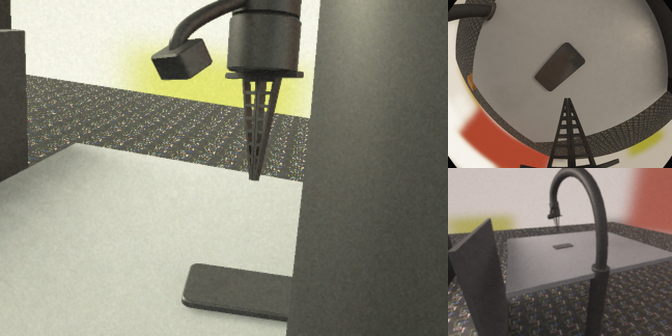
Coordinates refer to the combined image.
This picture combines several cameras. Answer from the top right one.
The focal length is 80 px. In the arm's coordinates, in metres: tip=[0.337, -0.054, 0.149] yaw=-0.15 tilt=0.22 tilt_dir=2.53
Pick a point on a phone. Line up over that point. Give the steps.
Phone: at (560, 67)
Spot straight below the gripper: (572, 74)
Error right in the image ≈ -0.033 m
Error up in the image ≈ 0.021 m
Image right, in the arm's axes = (cos(yaw), sin(yaw)) = (cos(-0.15), sin(-0.15)) = (0.989, -0.149)
Image up, in the arm's axes = (-sin(yaw), cos(yaw)) = (0.149, 0.989)
Move = error right × image right + error up × image up = -0.033 × (0.989, -0.149) + 0.021 × (0.149, 0.989) = (-0.030, 0.026) m
Goal = tip + move = (0.337, -0.054) + (-0.030, 0.026) = (0.307, -0.028) m
Length of the move = √((-0.030)² + 0.026²) = 0.040 m
Lined up to begin with (within 0.02 m)? 0.040 ≥ 0.02, so no
